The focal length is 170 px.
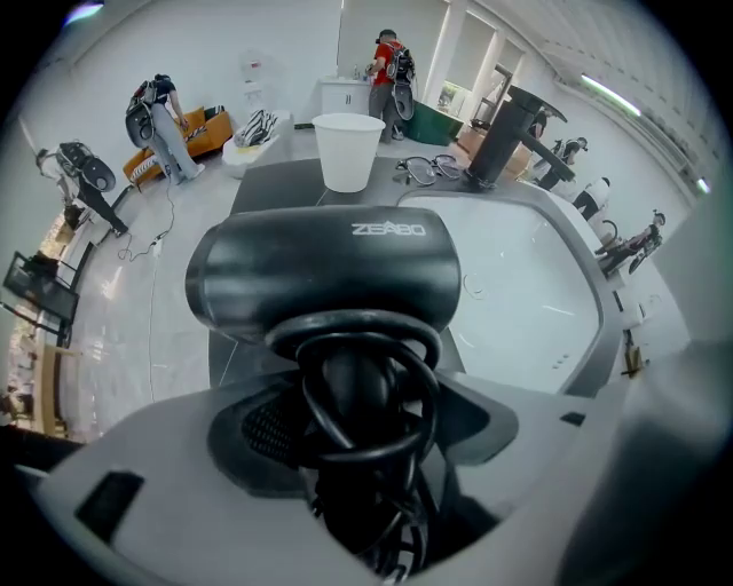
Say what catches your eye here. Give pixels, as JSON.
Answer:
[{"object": "hair dryer", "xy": [328, 276]}]

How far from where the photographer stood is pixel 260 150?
1.169 metres

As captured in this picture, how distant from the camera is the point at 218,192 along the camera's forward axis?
1.231 metres

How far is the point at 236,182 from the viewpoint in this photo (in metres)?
1.309
